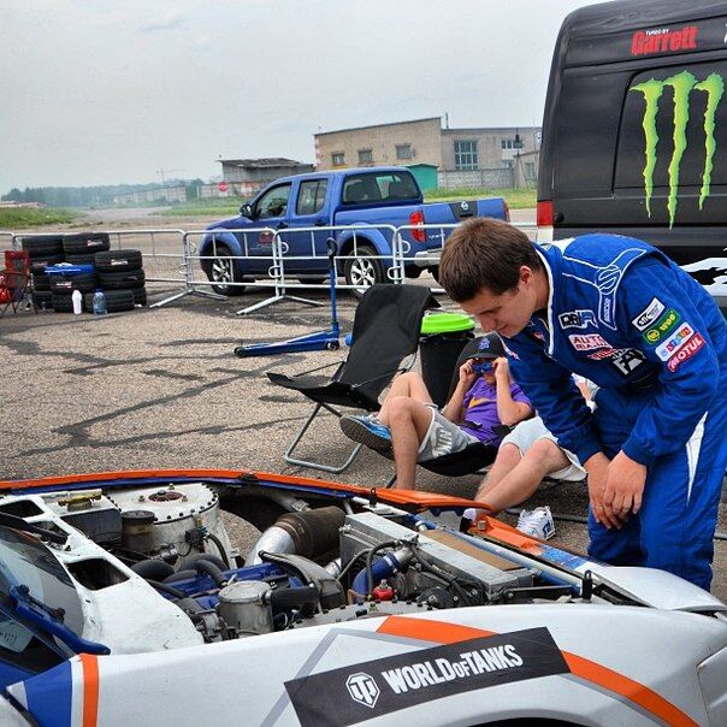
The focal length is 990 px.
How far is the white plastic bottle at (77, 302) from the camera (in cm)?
1475.0
